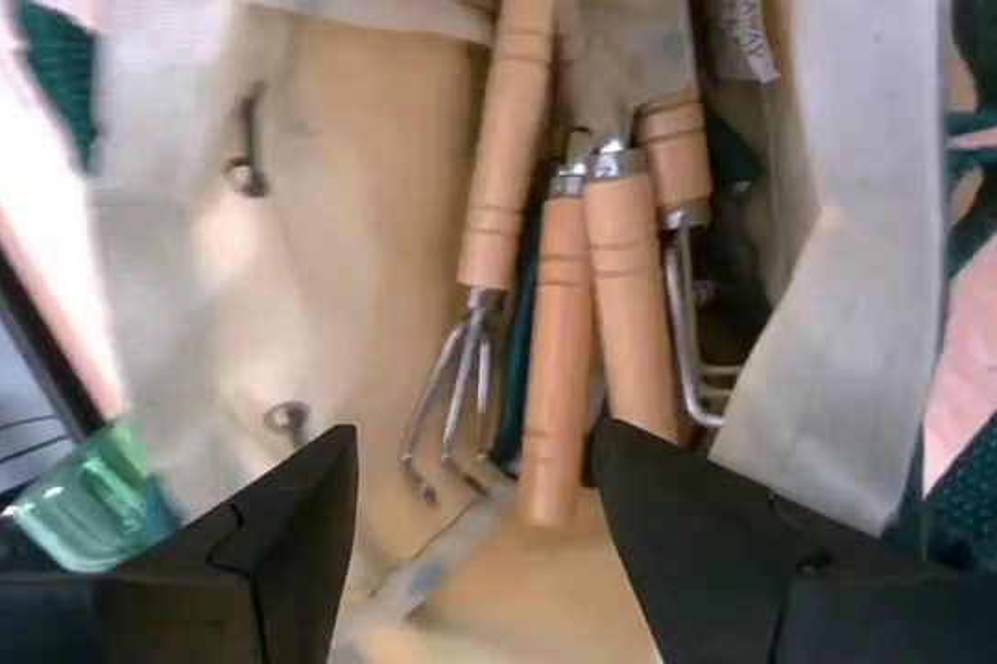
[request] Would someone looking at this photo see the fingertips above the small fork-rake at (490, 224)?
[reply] no
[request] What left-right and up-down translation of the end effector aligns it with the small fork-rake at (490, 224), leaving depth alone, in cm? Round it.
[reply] right: 1 / up: 3
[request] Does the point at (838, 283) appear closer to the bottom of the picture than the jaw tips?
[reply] no
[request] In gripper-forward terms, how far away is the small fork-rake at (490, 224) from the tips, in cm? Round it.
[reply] 8
